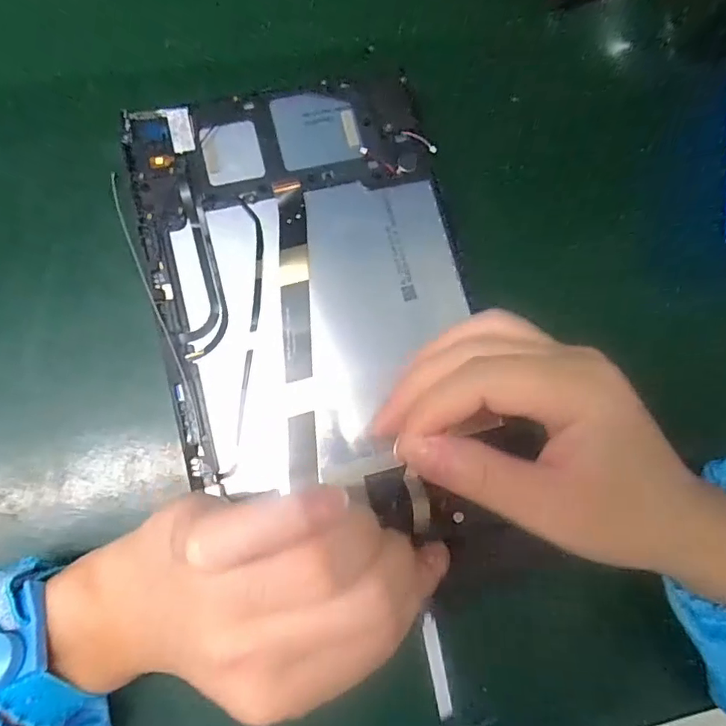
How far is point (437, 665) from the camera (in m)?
0.202
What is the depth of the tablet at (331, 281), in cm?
25.1
